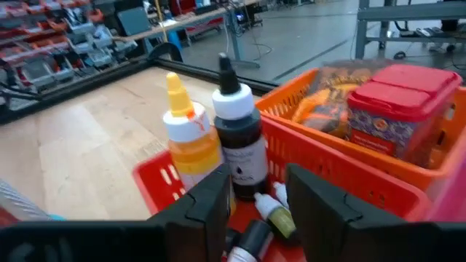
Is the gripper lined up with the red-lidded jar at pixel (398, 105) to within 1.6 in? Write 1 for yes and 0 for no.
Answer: 0
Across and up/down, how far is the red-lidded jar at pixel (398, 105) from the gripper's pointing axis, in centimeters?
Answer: It's 8.4 cm to the right and 2.3 cm up in the gripper's frame.
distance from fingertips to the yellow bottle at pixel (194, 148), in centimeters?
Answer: I'd put it at 5.1 cm.
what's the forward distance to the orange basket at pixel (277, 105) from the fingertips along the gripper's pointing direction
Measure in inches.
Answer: Approximately 5.5 in.
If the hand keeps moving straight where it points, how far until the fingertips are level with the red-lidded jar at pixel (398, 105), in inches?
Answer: The red-lidded jar at pixel (398, 105): 1.4 in.
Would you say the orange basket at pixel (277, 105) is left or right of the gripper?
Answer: Right, I think.
